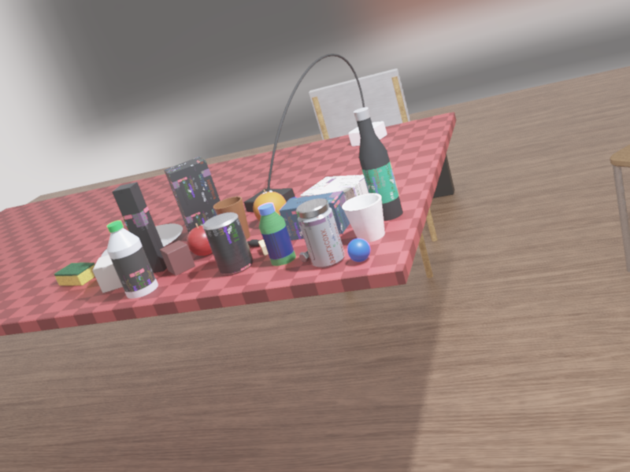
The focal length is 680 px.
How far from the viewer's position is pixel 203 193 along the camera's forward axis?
1.624 meters

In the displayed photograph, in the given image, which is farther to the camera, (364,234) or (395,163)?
(395,163)

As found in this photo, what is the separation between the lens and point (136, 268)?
1.395m

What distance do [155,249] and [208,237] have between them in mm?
196

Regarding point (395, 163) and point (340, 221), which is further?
point (395, 163)

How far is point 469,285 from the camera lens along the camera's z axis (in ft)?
9.261

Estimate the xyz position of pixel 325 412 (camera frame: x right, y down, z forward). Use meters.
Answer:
(0.036, 0.599, 2.309)

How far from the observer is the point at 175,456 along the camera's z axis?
232.7 centimetres

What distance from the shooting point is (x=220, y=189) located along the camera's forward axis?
2005 millimetres

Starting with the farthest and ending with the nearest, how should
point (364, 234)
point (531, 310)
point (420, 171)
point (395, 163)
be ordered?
point (531, 310), point (395, 163), point (420, 171), point (364, 234)

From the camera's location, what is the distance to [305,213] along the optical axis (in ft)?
4.056

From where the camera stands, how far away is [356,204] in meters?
1.361

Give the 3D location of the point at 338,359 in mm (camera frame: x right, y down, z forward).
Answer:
(88, 469, 2595)

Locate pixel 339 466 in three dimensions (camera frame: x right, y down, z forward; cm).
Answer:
(7.2, 69.3, 204.4)

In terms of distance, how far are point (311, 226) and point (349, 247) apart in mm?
78

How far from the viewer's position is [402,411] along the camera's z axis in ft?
7.212

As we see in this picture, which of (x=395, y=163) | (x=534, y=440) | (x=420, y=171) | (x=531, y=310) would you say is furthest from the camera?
(x=531, y=310)

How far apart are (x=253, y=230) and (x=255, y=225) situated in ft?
0.099

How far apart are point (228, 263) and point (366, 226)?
28.6 cm

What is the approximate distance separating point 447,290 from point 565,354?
2.249ft

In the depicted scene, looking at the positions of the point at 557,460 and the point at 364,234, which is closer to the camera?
the point at 364,234

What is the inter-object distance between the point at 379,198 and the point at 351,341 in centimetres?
145.8

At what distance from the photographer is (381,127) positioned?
6.588 feet
